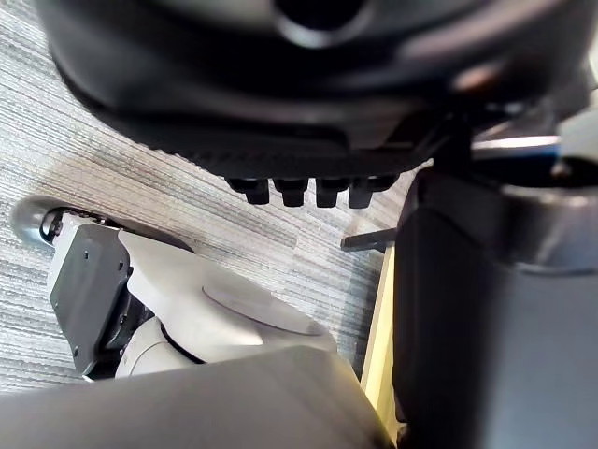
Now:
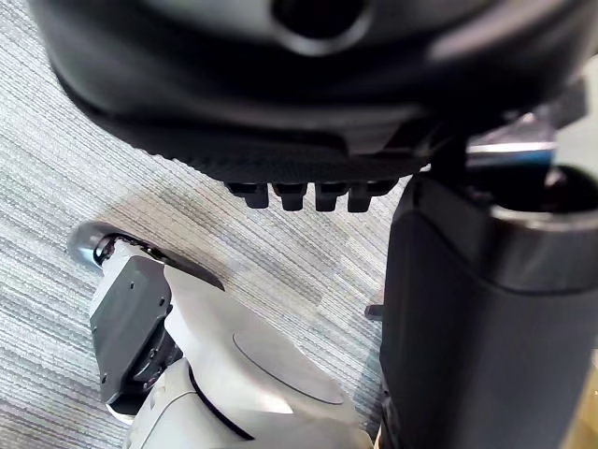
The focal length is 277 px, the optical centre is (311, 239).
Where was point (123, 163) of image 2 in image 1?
[39, 129]
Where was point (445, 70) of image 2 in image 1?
on the gripper
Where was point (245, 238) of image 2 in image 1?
[202, 191]
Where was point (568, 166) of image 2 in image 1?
moved
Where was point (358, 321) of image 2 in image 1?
[335, 255]
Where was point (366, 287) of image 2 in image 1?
[339, 221]
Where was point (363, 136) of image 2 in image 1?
on the gripper
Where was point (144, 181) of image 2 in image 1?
[69, 145]
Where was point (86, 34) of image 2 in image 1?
on the gripper
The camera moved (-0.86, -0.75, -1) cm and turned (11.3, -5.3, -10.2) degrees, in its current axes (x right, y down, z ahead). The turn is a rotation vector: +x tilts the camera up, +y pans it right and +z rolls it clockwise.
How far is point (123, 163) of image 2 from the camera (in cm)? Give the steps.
Same point in image 1: (39, 129)
Lens distortion: small
With the camera's turn undone = (39, 129) rotated by (-11.3, 5.3, 10.2) degrees = (116, 157)
Shift in x = 116 - 123 = -7 px, too small to triangulate
Depth: about 39.4 cm
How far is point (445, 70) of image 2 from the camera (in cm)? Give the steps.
Same point in image 1: it moves with the camera, so can't triangulate
Depth: about 4.0 cm
